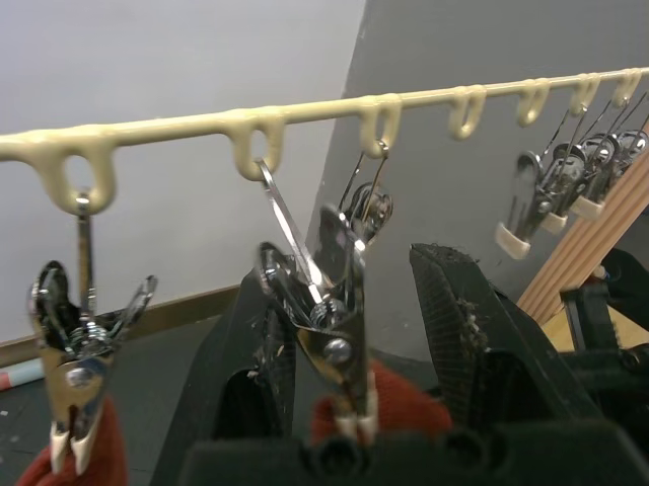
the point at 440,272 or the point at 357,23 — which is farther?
the point at 357,23

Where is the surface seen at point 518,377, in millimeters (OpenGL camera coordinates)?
(31, -22, -65)

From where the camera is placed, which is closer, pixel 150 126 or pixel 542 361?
pixel 542 361

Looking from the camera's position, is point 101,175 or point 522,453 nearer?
point 522,453

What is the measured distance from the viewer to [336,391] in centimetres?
8.2

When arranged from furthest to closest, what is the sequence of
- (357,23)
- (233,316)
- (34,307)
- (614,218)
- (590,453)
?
(357,23), (614,218), (34,307), (233,316), (590,453)

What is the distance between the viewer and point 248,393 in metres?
0.07

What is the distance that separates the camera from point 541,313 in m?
0.50

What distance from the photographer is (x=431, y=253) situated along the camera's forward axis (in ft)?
0.30

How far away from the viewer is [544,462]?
5.1cm

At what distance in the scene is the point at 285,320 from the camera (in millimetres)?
78

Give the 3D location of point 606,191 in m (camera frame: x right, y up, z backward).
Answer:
(0.139, 0.025, -0.198)

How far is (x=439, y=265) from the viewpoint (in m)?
0.09

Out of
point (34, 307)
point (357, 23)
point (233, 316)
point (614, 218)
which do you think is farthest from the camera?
point (357, 23)

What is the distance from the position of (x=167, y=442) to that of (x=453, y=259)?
6.5cm

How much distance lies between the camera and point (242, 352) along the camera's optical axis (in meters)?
0.07

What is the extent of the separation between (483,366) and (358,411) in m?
0.03

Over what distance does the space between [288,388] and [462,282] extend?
0.04m

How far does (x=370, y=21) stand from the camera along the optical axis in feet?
2.67

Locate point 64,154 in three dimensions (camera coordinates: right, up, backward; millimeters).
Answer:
(-60, 20, -89)

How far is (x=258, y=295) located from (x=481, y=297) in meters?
0.04

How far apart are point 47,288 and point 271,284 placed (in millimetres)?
63
